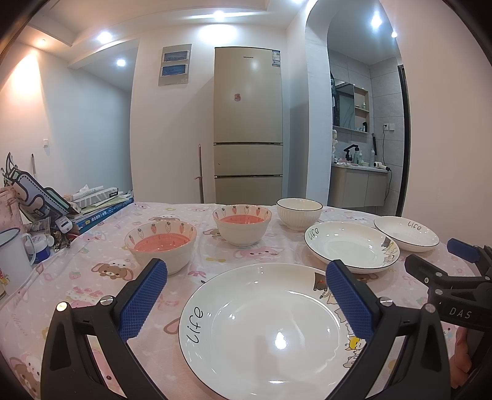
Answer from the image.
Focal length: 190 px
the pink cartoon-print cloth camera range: 26.2 centimeters
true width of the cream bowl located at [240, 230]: 9.4 centimeters
